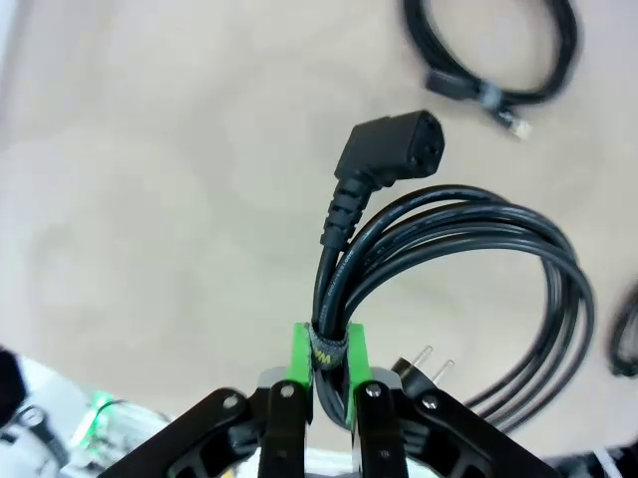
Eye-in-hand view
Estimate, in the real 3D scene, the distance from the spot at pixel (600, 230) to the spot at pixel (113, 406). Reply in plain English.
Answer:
Taking depth into account, the spot at pixel (600, 230) and the spot at pixel (113, 406) are 77.0 centimetres apart.
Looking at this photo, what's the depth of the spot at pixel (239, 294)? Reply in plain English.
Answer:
The depth at the spot at pixel (239, 294) is 29.4 centimetres.
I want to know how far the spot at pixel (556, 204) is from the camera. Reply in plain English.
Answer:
The spot at pixel (556, 204) is at a depth of 25.5 centimetres.
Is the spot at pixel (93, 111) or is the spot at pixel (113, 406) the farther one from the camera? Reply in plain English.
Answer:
Out of the spot at pixel (93, 111) and the spot at pixel (113, 406), the one further from the camera is the spot at pixel (113, 406).
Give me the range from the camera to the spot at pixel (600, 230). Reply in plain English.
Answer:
The z-distance from the camera to the spot at pixel (600, 230) is 26.0 centimetres.
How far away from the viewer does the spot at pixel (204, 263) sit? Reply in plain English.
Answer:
Along the camera's viewing axis, the spot at pixel (204, 263) is 28.5 centimetres out.
